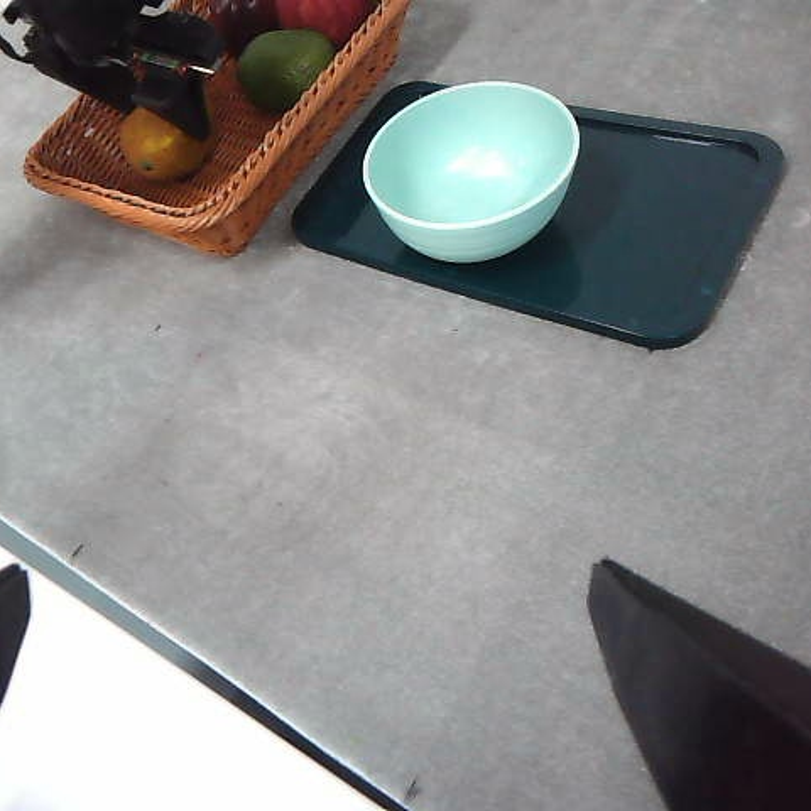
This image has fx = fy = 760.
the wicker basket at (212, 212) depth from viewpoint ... 46.5cm
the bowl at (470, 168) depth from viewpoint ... 48.3cm
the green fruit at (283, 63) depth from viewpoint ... 53.4cm
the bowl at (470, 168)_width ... 11.8cm
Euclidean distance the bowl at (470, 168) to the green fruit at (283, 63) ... 15.8cm
